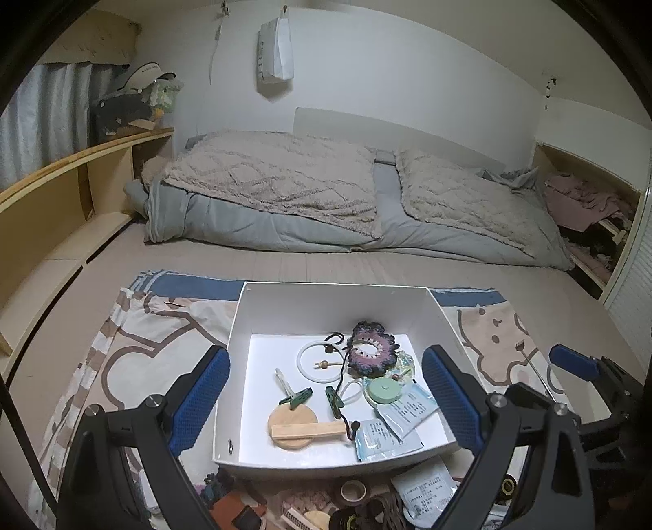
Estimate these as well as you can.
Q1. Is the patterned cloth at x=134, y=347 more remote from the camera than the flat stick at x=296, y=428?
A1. yes

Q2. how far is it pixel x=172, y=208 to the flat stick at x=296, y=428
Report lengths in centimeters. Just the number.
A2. 63.3

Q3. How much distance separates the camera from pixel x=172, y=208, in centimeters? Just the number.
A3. 59.2

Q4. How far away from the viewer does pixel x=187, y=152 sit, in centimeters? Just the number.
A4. 72.8

